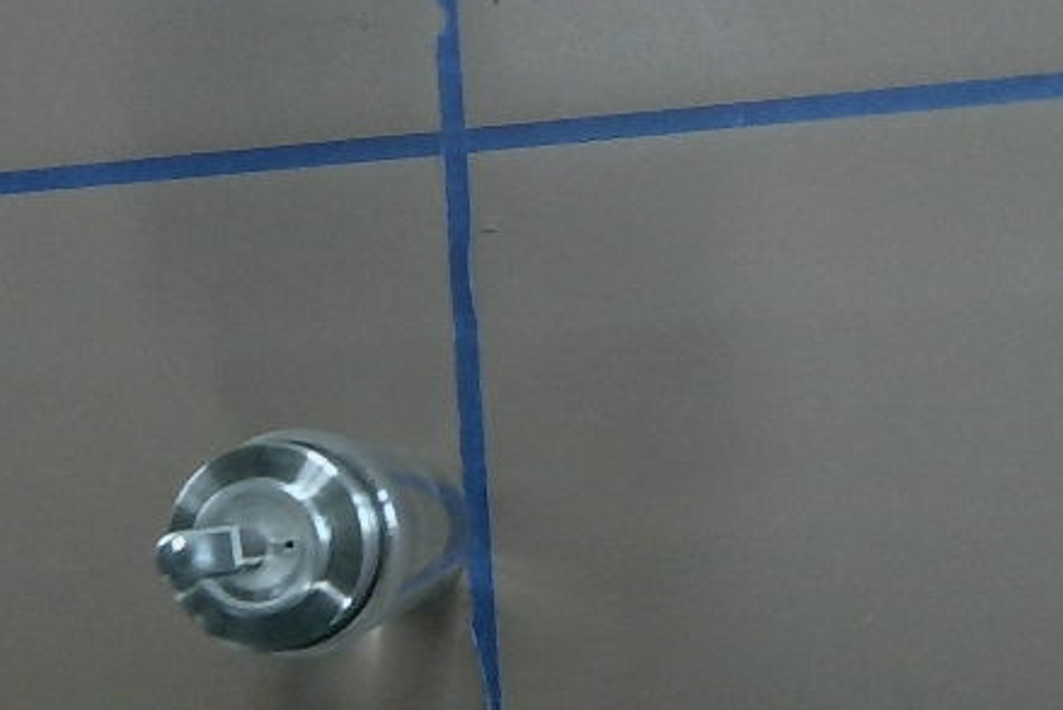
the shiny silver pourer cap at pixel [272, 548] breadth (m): 0.054
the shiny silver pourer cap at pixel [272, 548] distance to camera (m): 0.267
